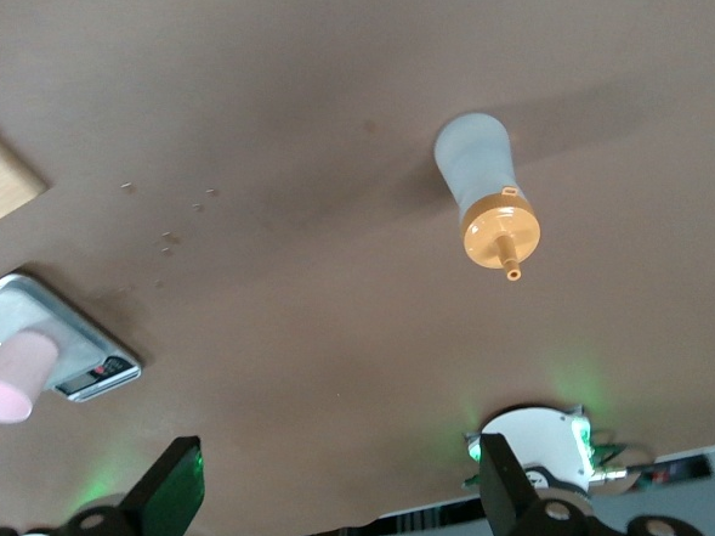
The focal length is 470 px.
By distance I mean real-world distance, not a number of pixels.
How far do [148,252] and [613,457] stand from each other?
0.71 metres

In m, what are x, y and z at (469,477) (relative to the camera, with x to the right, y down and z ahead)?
(0.199, 0.372, 0.826)

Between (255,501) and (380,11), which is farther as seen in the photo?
(255,501)

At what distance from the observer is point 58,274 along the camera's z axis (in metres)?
0.58

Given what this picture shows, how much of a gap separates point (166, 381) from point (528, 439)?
0.53m

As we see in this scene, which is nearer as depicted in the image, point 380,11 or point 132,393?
point 380,11

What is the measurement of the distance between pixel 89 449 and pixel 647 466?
3.039 ft

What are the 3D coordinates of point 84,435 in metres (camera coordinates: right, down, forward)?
(-0.461, 0.283, 0.801)

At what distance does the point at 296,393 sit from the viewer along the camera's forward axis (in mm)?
699

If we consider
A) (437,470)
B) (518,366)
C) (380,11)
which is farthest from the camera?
(437,470)

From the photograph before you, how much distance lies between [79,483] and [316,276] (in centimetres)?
71.8

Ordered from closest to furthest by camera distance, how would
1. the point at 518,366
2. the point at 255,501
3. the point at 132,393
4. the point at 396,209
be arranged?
the point at 396,209
the point at 518,366
the point at 132,393
the point at 255,501

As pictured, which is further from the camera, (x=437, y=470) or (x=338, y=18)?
(x=437, y=470)

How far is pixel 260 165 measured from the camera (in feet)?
1.56

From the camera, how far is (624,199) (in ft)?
1.55

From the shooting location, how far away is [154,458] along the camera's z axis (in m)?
0.84

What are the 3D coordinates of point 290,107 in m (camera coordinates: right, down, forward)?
(-0.062, -0.148, 0.437)

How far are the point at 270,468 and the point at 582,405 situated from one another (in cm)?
53.5

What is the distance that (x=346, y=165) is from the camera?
0.47 m

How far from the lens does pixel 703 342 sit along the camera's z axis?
1.949 feet

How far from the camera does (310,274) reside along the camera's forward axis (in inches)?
21.95

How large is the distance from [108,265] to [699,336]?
74.4cm

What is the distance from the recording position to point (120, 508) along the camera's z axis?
0.373ft
